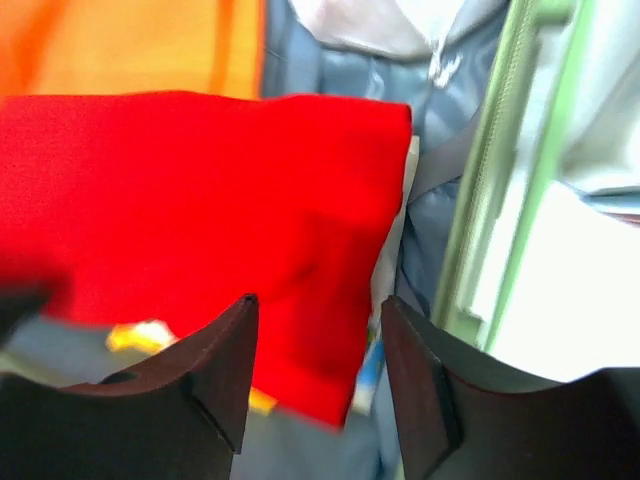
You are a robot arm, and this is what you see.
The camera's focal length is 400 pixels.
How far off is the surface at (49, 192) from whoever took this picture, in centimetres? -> About 23 centimetres
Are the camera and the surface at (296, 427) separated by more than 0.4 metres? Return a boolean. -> False
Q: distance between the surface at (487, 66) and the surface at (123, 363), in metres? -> About 0.33 metres
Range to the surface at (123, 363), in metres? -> About 0.31 metres
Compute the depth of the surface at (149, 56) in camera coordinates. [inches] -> About 10 inches
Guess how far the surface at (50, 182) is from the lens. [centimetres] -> About 23 centimetres
